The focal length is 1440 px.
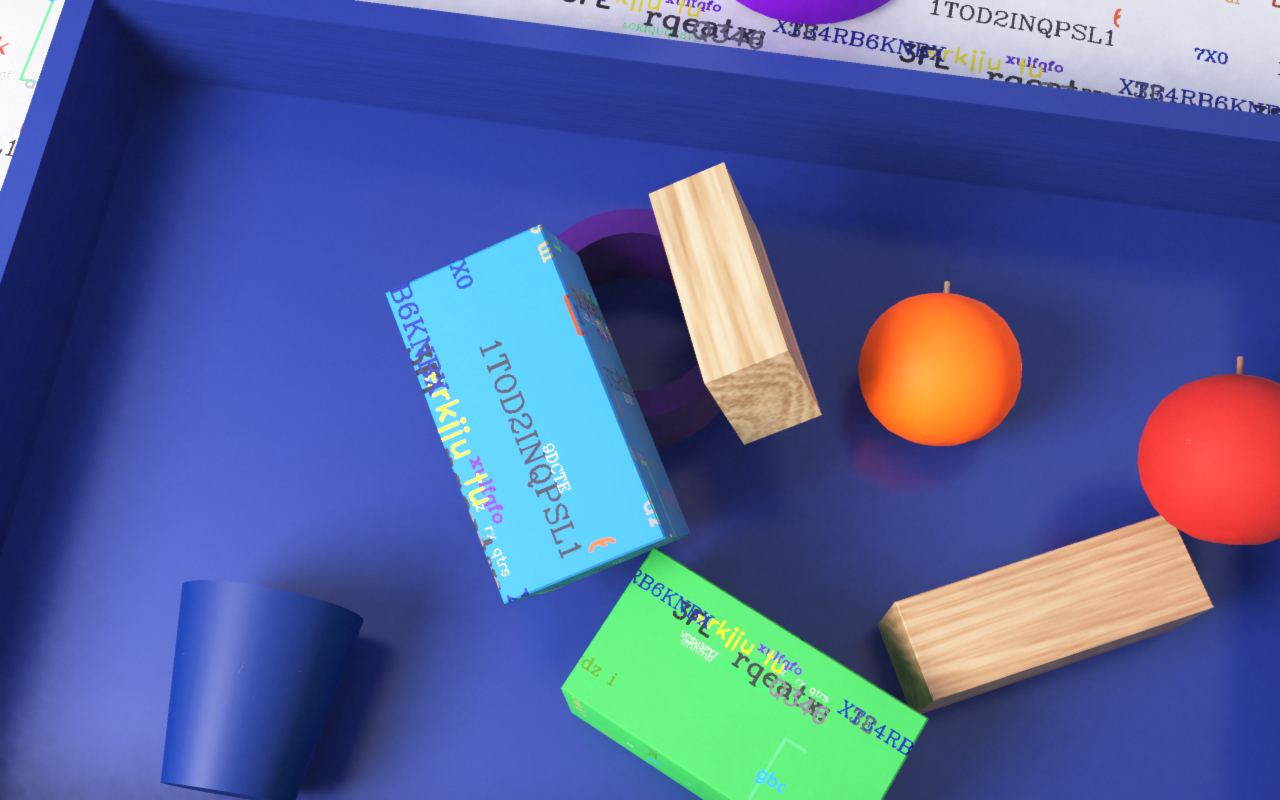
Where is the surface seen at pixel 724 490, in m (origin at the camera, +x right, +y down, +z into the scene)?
(0.039, 0.041, 0.657)

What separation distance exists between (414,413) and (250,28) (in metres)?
0.197

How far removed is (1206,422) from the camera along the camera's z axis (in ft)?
1.810

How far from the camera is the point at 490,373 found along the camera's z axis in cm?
54.9

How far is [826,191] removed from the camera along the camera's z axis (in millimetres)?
707

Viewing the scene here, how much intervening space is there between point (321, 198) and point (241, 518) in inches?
6.48

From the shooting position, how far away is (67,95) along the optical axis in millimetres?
652

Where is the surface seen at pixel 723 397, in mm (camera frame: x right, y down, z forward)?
(32, -1, 558)

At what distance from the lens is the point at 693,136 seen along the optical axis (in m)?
0.705

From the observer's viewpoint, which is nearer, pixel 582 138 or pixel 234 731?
pixel 234 731

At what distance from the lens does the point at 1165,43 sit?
737 millimetres

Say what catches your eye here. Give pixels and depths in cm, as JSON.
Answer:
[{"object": "block", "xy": [733, 305], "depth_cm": 56.0}, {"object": "box", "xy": [734, 697], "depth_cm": 55.3}]

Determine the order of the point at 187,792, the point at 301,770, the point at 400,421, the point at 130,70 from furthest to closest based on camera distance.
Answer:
the point at 130,70, the point at 400,421, the point at 187,792, the point at 301,770

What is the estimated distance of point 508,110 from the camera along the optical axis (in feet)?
2.326

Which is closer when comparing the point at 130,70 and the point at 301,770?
the point at 301,770

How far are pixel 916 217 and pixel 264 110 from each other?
331 millimetres

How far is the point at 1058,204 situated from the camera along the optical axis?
0.703 meters

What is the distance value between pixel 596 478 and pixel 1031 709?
228mm
